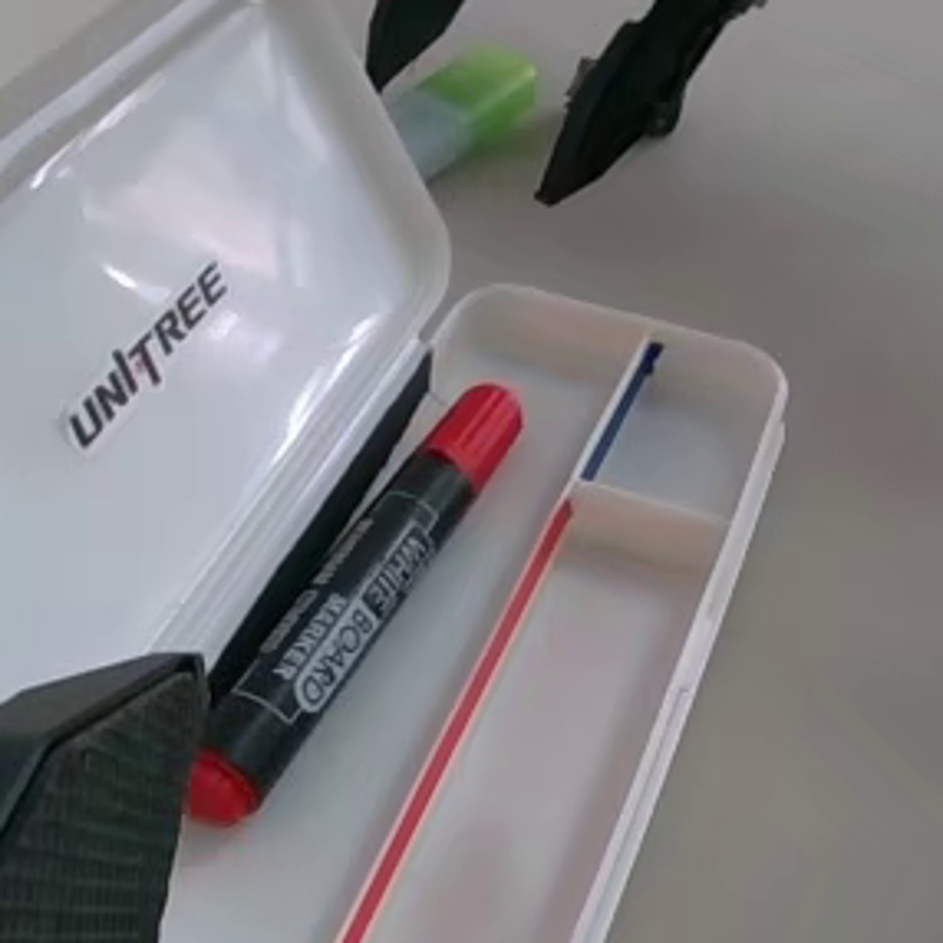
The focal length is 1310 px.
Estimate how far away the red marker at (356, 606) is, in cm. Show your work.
Real size ≈ 1.8 cm
Opposite edges: (316, 577), (383, 626)
Size in pixels = √((383 − 316)² + (626 − 577)²) = 83 px
Distance from the camera = focal length × real size / size in pixels = 1310 × 1.8 / 83 = 28.4 cm
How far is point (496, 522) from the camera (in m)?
0.303
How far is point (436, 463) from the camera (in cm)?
30.1
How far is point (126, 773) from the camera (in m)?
0.084
